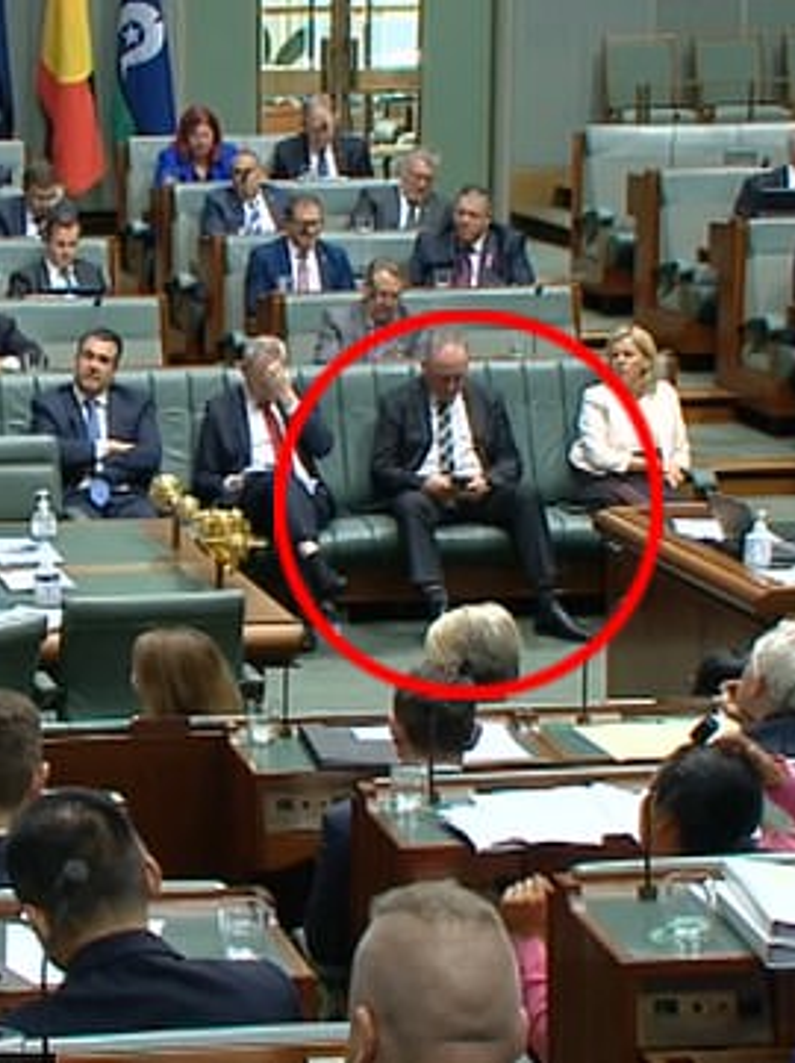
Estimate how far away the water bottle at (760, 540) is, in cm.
825.0
